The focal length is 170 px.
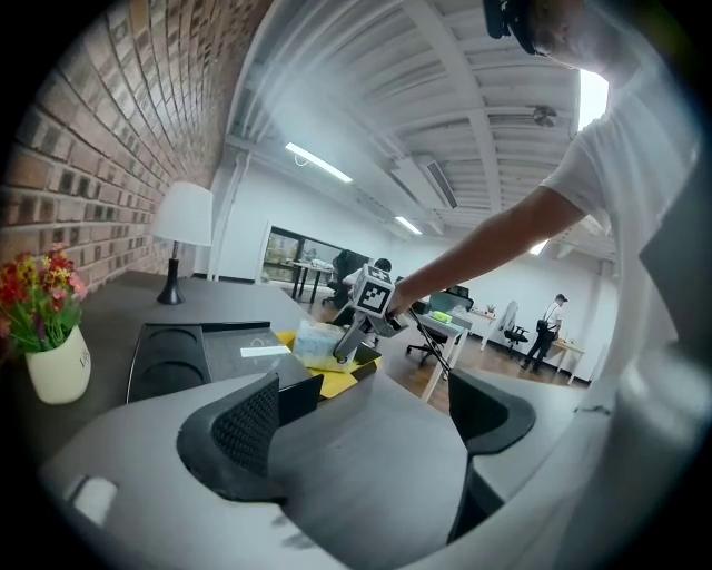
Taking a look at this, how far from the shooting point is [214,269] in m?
2.441

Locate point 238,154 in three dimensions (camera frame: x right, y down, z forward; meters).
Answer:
(-2.016, -2.204, 1.994)

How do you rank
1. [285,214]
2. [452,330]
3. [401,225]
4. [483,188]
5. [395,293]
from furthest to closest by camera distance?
[401,225] > [285,214] > [483,188] > [452,330] > [395,293]

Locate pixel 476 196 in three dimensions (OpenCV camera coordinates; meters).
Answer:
(2.088, -1.604, 2.426)

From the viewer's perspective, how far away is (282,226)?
319.4 cm

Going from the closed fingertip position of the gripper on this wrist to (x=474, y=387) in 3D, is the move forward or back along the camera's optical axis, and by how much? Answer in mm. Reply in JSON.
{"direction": "back", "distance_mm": 54}

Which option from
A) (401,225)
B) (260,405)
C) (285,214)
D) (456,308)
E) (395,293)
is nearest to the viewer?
(260,405)

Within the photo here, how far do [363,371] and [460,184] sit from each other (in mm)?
3214

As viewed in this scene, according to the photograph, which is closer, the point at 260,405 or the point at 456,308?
the point at 260,405

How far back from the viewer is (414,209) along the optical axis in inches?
136.31

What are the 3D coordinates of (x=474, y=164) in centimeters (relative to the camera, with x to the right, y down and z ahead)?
(159.6, -170.0, 175.2)

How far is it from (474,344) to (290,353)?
4.270 metres

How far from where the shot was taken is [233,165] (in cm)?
220.5

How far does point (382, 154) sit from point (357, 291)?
107.32 inches

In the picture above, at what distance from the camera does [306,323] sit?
1.261ft

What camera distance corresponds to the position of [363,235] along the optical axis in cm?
460.9

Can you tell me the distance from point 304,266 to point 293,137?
224.6cm

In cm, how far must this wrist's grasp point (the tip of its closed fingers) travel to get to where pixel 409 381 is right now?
182.6

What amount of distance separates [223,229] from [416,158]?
326.1 centimetres

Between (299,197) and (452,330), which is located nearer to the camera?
(452,330)

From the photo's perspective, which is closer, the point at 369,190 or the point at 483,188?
the point at 483,188

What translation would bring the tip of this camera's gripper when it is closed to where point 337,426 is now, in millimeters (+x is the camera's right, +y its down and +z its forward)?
(-44, 175, 113)

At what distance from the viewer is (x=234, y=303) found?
0.546 metres

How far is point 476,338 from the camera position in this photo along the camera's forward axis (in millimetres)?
3802

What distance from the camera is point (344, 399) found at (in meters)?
0.292

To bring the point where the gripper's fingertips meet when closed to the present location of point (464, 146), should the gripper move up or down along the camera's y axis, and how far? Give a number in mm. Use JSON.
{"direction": "up", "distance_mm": 1819}

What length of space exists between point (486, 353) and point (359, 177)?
14.454 ft
